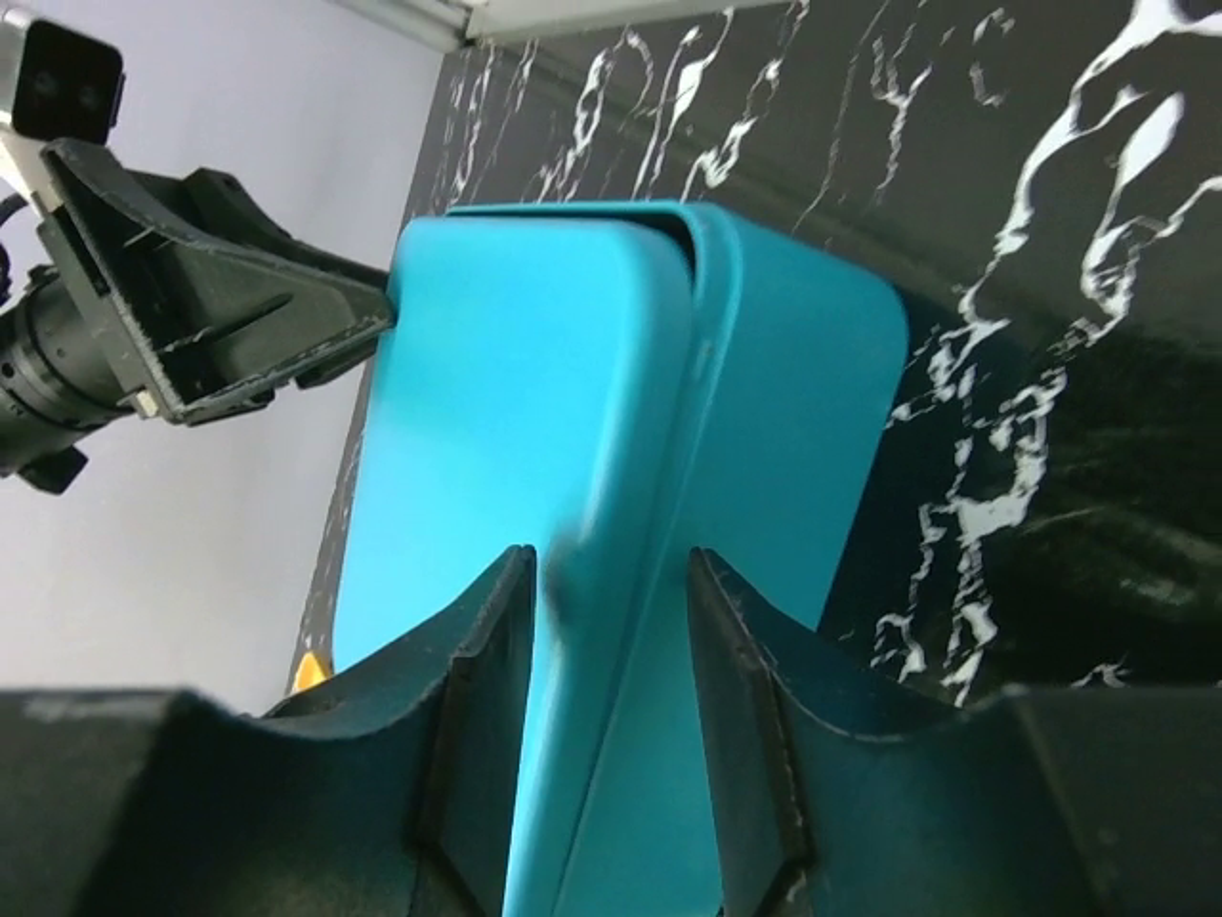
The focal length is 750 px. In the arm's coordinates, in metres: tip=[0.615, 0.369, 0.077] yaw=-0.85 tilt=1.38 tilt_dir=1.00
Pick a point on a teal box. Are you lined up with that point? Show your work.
Teal box: at (617, 386)
Going straight down, the gripper lands at: (609, 564)
Gap right in the image ≈ 0.023 m
Gap up in the image ≈ 0.026 m
Image right, in the arm's axes = (cos(yaw), sin(yaw)) = (cos(-0.85), sin(-0.85)) = (0.660, -0.751)
Image up, in the arm's axes = (-sin(yaw), cos(yaw)) = (0.751, 0.660)
Move = gap right × image right + gap up × image up = 0.023 × (0.660, -0.751) + 0.026 × (0.751, 0.660) = (0.035, 0.000) m
Goal = tip + move = (0.615, 0.369) + (0.035, 0.000) = (0.650, 0.369) m
Distance to move = √(0.035² + 0.000²) = 0.035 m
Lined up (within 0.02 m)? 0.035 ≥ 0.02, so no
